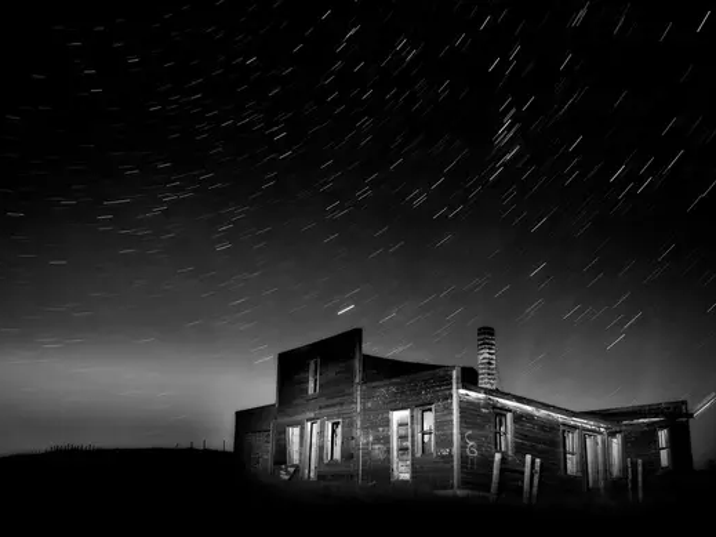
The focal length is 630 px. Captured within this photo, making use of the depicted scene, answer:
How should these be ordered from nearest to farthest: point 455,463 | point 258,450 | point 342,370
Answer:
point 455,463, point 342,370, point 258,450

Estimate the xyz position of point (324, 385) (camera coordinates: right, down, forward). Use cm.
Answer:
(-130, 463, 2491)

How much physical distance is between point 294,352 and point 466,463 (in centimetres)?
1051

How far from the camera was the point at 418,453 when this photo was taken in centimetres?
1993

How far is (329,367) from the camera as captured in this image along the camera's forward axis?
24906mm

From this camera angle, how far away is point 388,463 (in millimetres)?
20979

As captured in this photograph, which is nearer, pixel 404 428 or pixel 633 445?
pixel 404 428

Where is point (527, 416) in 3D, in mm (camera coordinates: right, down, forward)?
(5926, 5166, 21945)

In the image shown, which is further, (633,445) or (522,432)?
(633,445)

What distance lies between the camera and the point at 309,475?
80.0ft

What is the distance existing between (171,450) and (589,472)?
33488mm

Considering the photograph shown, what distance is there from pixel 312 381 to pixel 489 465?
28.9 ft

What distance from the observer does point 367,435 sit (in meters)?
21.9

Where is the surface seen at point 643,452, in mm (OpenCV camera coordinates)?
(12145, 7818, 26615)

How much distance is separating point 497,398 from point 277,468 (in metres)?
10.6

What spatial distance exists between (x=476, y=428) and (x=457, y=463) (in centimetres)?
134

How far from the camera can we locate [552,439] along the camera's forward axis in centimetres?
2284

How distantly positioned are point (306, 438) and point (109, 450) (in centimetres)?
2901

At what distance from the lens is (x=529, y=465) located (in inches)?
630

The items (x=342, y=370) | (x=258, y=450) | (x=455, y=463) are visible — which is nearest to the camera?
(x=455, y=463)

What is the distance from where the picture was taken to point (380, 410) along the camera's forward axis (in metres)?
21.7

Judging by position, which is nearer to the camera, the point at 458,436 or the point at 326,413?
the point at 458,436

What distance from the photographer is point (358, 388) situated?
75.1 ft
